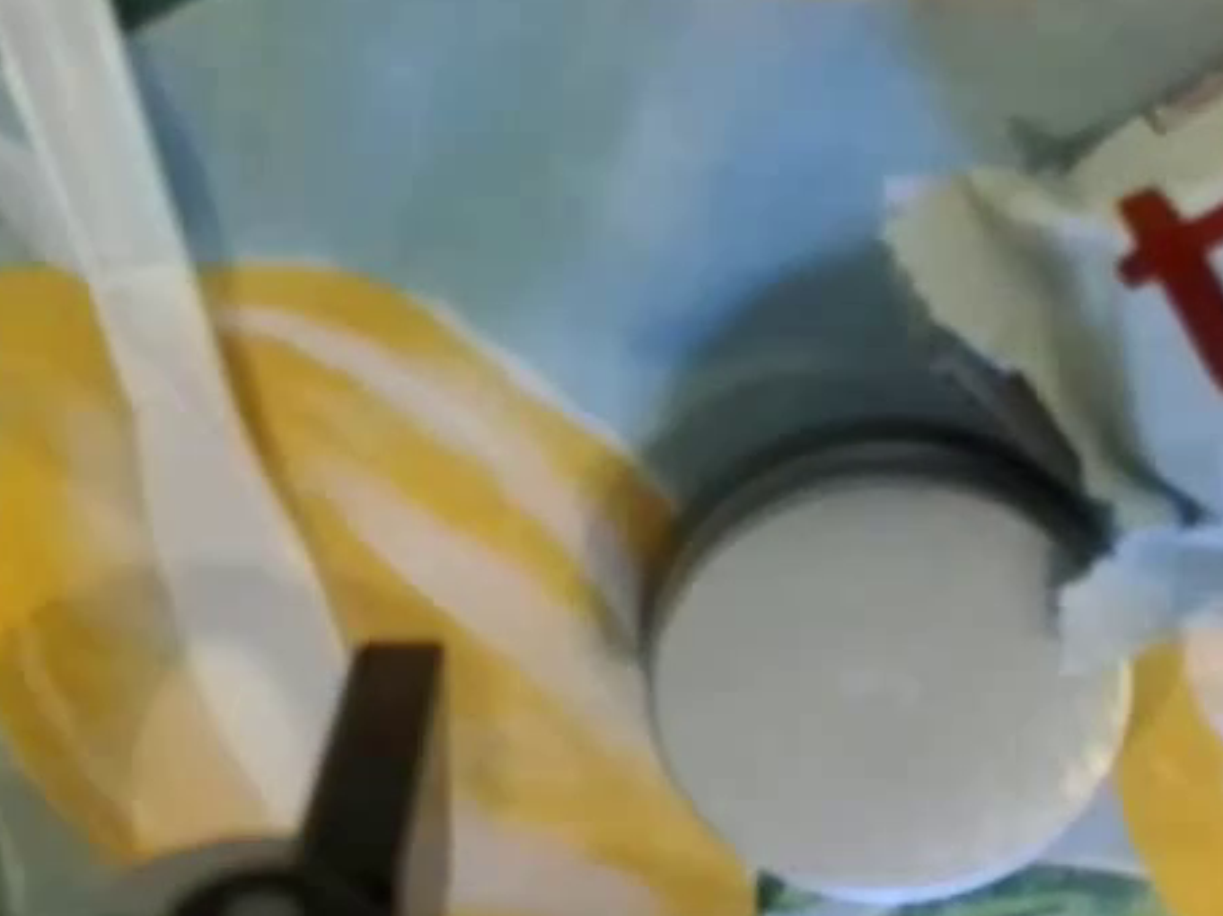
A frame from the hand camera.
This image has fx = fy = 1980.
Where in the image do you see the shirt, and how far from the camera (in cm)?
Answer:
I don't see any shirt in this image.
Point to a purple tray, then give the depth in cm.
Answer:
I don't see the purple tray anywhere in the frame.
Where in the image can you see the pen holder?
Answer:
I'd need a view that shows the pen holder, and this one doesn't.
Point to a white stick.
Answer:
68,49
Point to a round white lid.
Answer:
887,680
